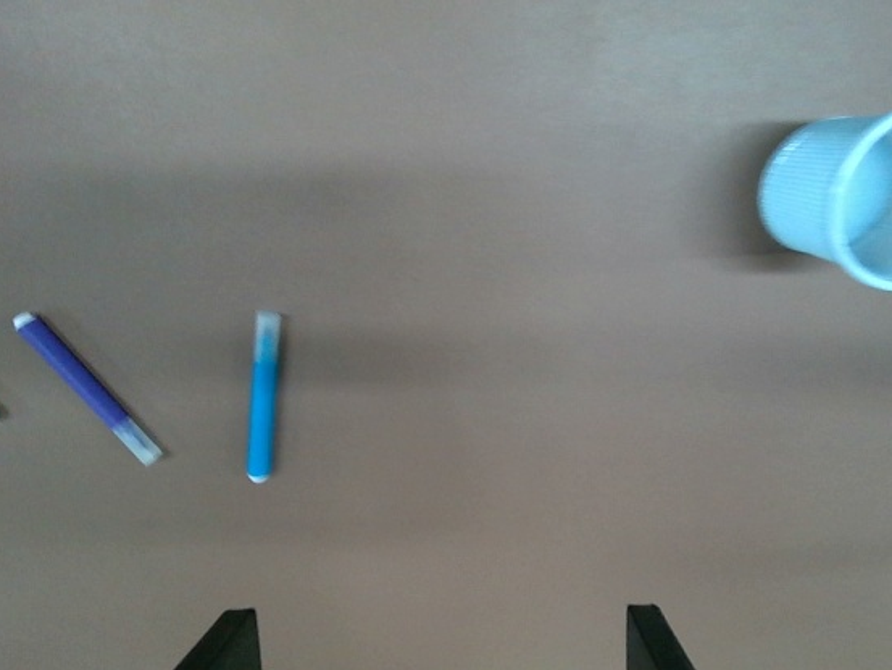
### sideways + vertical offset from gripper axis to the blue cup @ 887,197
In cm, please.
Right 26 cm, up 15 cm.

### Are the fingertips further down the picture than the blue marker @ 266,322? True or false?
True.

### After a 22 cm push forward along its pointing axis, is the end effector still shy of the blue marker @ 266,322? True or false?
True.

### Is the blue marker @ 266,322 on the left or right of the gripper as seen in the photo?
Left.

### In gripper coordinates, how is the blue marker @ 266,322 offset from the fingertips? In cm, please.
Left 14 cm, up 8 cm, forward 28 cm.

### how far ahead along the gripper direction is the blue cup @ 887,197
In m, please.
0.23 m.

